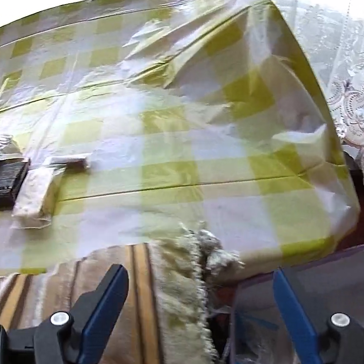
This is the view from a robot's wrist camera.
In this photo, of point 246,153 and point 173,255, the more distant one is point 246,153.
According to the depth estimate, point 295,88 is 25.8 cm from the camera.
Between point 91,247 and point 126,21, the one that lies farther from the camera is point 126,21.
